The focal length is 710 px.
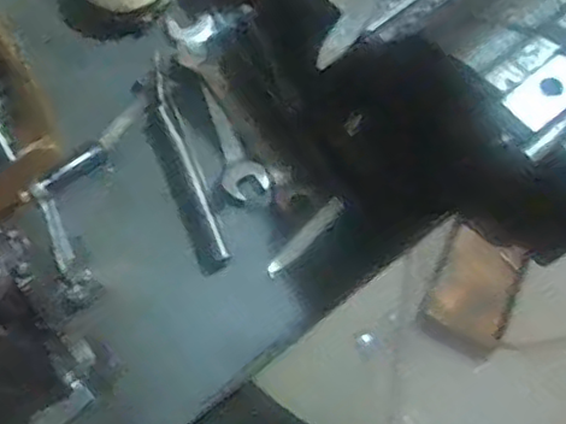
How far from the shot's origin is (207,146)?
548 millimetres

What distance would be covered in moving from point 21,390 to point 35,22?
31.9 cm

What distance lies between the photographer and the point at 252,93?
57.7cm

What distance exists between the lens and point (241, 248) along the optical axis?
0.52 meters

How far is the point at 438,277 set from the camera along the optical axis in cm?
114.0

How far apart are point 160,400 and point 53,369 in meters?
0.07

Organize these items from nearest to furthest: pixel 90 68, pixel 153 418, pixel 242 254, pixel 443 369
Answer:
pixel 153 418
pixel 242 254
pixel 90 68
pixel 443 369

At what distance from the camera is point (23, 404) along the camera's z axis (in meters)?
0.44

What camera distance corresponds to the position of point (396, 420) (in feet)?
3.66

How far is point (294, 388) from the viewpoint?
1119 mm

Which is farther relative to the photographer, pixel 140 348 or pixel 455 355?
pixel 455 355

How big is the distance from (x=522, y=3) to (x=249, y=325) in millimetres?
271

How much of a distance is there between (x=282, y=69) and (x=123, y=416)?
29.8 centimetres

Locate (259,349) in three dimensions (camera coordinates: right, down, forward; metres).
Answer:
(-0.017, 0.098, 0.499)

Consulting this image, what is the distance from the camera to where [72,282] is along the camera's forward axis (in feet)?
1.24

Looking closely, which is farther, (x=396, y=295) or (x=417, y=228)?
(x=396, y=295)

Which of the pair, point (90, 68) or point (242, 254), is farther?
point (90, 68)

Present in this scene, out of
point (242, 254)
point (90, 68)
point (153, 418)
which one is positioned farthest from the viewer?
point (90, 68)

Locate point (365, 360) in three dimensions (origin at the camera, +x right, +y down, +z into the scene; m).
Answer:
(0.129, 0.237, 1.135)

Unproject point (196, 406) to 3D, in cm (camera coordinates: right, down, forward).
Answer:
(-5.9, 13.3, 47.4)

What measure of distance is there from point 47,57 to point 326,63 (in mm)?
255

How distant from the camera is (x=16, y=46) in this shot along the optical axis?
1.848 ft

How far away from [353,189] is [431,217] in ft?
0.20
